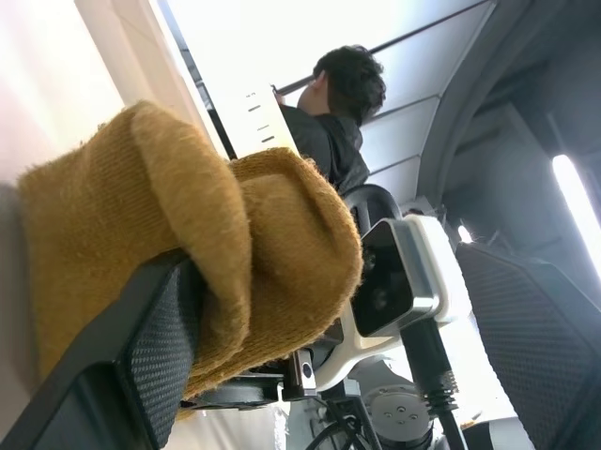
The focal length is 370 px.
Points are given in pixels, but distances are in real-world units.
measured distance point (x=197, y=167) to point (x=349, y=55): 100.0 centimeters
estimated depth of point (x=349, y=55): 96.5 centimeters
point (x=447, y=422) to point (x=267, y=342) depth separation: 4.1 centimeters
